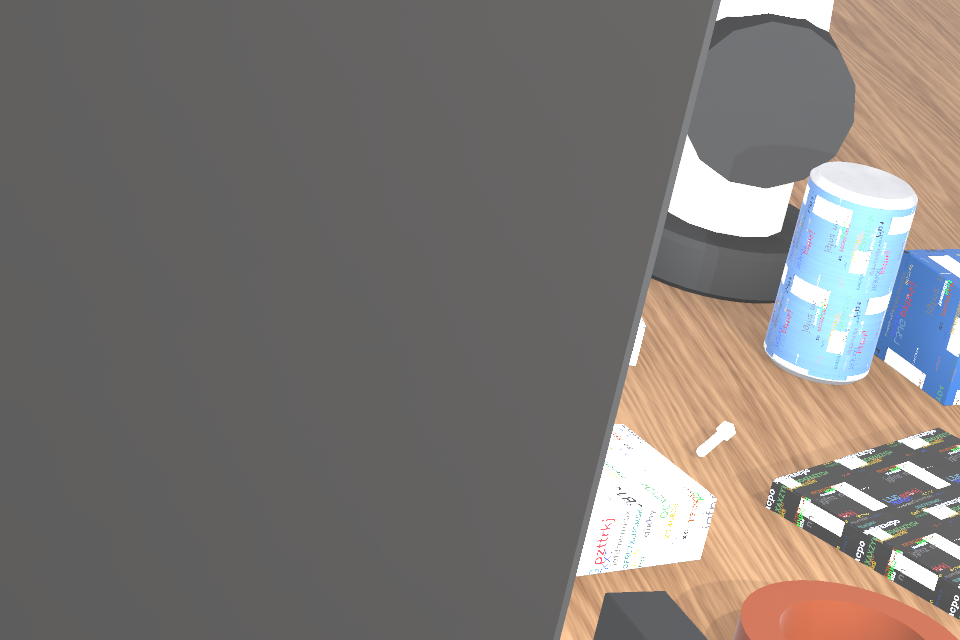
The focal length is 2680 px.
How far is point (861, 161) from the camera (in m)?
2.045
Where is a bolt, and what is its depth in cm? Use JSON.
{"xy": [716, 438], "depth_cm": 149.4}
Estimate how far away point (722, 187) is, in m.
1.713
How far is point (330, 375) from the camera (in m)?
0.875
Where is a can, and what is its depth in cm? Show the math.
Location: (840, 272)
Opposite edges: (809, 379), (869, 166)
Span in pixels = sqrt((869 - 809)^2 + (379 - 166)^2) = 221 px
True span ≈ 13.3 cm
Distance from the camera = focal length * true span / span in pixels = 2680 * 13.3 / 221 = 161.3 cm
